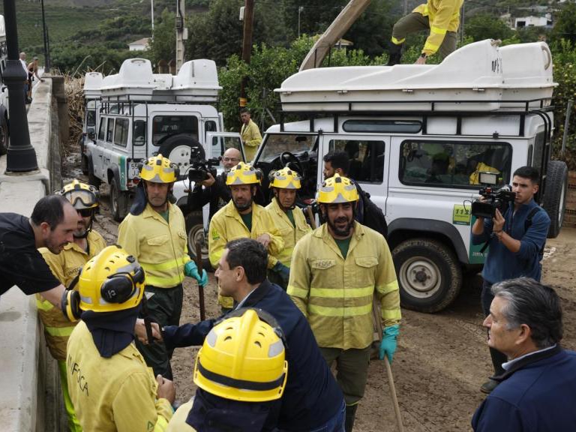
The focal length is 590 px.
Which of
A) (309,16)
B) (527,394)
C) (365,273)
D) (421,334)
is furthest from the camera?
(309,16)

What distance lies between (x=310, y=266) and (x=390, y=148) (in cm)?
352

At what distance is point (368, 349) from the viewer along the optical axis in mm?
4084

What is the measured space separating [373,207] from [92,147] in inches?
374

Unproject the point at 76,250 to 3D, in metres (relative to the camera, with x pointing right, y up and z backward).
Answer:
(-1.40, -0.23, -3.95)

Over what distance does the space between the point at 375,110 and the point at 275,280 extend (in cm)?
278

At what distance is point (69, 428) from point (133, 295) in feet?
7.56

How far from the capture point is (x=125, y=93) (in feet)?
41.1

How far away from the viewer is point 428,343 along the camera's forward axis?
658cm

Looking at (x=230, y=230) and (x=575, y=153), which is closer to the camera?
(x=230, y=230)

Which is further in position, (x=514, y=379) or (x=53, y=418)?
(x=53, y=418)

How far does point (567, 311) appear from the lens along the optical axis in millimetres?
7454

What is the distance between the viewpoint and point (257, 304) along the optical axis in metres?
2.81

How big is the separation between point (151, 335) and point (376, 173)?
4781 mm

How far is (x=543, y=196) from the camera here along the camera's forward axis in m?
6.90

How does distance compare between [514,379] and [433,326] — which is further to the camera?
[433,326]

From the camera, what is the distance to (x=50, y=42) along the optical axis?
236 ft

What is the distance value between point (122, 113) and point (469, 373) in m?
8.30

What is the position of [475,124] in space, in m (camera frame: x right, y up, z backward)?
(2.14, 1.05, -6.74)

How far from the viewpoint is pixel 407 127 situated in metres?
7.12

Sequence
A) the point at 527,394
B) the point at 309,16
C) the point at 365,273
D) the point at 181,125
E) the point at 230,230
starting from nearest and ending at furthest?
the point at 527,394 → the point at 365,273 → the point at 230,230 → the point at 181,125 → the point at 309,16

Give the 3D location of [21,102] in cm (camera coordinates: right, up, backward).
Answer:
(-301, 129, -675)

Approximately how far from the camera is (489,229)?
509 cm
